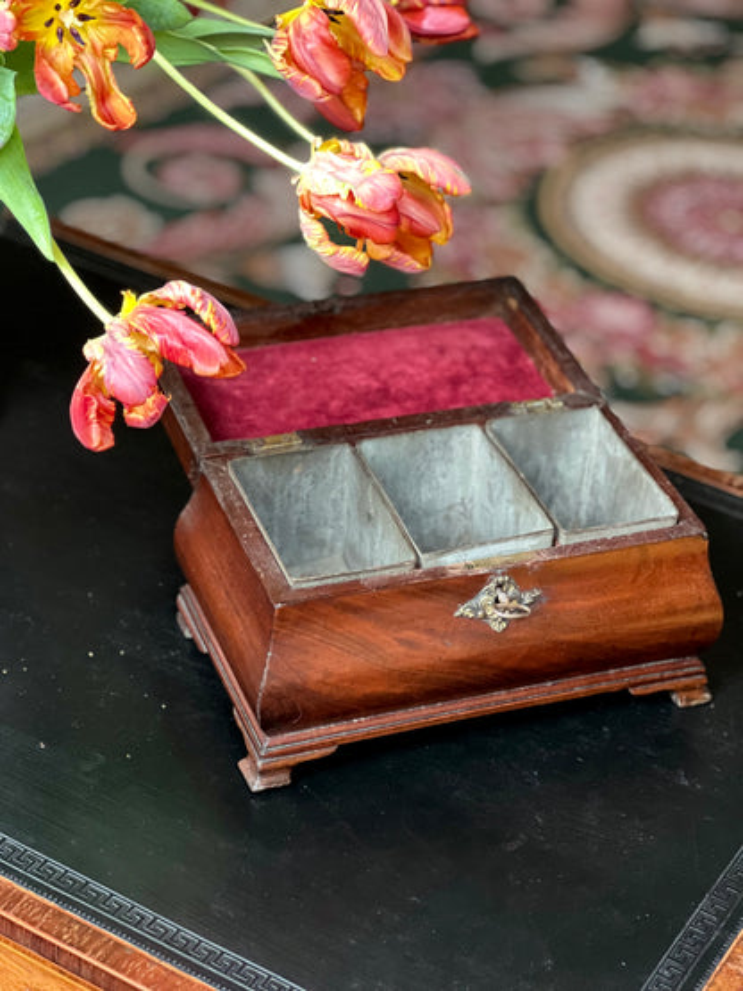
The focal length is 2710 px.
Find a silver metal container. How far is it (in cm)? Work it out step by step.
Location: (456, 495)
Endpoints: (361, 441), (550, 545)
Size in pixels = √((550 − 361)² + (545 − 441)²) = 216 px
True size ≈ 11.0 cm
Depth = focal length × true size ÷ size in pixels = 2710 × 11.0 ÷ 216 = 138.0 cm
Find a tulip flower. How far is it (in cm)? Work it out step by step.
Location: (147, 356)
Endpoints: (72, 424), (217, 300)
Size in pixels = √((217 − 72)² + (424 − 300)²) = 191 px
True size ≈ 8.0 cm
Depth = focal length × true size ÷ size in pixels = 2710 × 8.0 ÷ 191 = 113.5 cm
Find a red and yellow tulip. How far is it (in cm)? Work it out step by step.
Location: (377, 204)
Endpoints: (300, 204), (468, 191)
Size in pixels = √((468 − 300)² + (204 − 191)²) = 169 px
True size ≈ 7.2 cm
Depth = focal length × true size ÷ size in pixels = 2710 × 7.2 ÷ 169 = 115.5 cm
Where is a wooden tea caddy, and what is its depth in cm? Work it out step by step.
Location: (424, 525)
Endpoints: (188, 472), (713, 584)
Size in pixels = √((713 − 188)² + (584 − 472)²) = 537 px
True size ≈ 26.7 cm
Depth = focal length × true size ÷ size in pixels = 2710 × 26.7 ÷ 537 = 134.7 cm
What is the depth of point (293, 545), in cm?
138.4
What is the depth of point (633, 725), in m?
1.351
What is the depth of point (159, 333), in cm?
114.2
